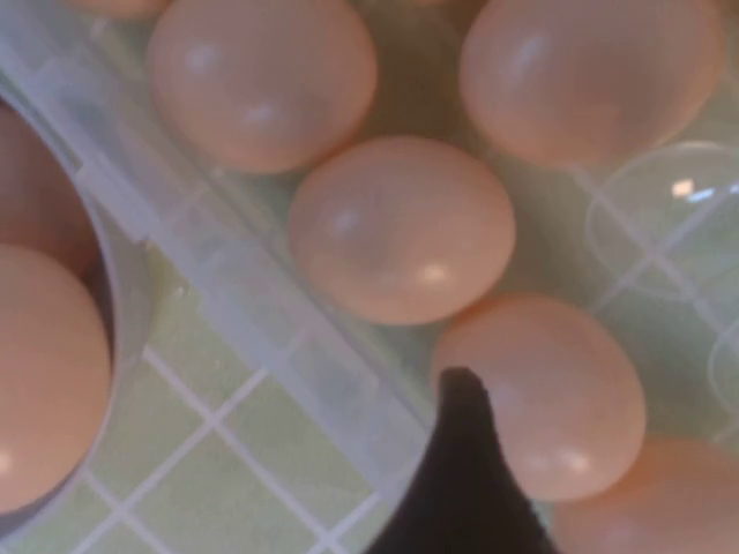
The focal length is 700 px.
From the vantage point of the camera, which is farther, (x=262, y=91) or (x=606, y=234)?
(x=606, y=234)

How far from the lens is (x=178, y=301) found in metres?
0.203

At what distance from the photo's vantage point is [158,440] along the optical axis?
0.210m

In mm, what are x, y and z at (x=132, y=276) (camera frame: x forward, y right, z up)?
(173, -56, 2)

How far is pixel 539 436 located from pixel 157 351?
11.3 centimetres

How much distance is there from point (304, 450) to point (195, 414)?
3.4cm

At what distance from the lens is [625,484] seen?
165 mm

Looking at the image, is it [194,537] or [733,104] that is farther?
[194,537]

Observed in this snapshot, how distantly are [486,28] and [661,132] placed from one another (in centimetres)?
4.2

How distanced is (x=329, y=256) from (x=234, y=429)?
0.078m

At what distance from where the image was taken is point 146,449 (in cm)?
21.1

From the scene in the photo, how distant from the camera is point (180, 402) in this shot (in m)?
0.208

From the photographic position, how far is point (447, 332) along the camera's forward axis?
17.4cm

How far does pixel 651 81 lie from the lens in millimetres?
140

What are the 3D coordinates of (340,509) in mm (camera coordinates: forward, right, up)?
(206, -6, -66)

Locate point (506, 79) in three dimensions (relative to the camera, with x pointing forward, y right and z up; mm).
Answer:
(145, 30, 43)

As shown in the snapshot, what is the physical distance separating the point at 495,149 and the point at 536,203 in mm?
18

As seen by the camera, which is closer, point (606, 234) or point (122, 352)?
point (122, 352)

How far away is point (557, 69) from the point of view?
14.1cm

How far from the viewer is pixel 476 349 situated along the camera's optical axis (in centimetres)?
16.2

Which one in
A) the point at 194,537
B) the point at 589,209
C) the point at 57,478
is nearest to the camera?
the point at 57,478

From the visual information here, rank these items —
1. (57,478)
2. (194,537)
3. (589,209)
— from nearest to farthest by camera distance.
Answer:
(57,478) → (589,209) → (194,537)

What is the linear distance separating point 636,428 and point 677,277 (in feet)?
0.150
